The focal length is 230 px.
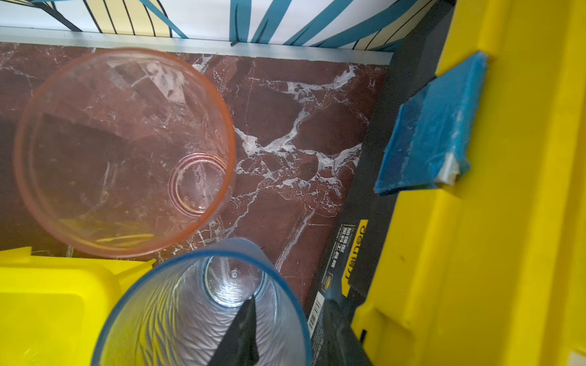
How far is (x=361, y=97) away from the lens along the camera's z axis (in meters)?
0.274

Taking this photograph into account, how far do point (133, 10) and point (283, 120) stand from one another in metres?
0.185

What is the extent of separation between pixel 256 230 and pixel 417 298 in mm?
168

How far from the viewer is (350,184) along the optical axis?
0.844 feet

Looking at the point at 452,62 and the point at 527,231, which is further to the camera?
the point at 452,62

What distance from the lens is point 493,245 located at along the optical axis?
8.1cm

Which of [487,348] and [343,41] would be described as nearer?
[487,348]

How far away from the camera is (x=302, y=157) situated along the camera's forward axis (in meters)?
0.251

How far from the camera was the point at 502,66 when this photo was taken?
0.107m

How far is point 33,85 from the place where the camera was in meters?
0.212

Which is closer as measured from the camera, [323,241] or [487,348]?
[487,348]

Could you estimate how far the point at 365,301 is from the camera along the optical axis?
113 mm

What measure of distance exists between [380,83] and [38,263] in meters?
0.335

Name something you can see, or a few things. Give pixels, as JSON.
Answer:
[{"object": "blue-rimmed tumbler", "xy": [181, 319]}]

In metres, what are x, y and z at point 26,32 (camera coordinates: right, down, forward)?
(-0.271, -0.143, 0.222)

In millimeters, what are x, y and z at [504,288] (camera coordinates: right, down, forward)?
(67, 31, 73)

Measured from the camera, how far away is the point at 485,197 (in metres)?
0.090
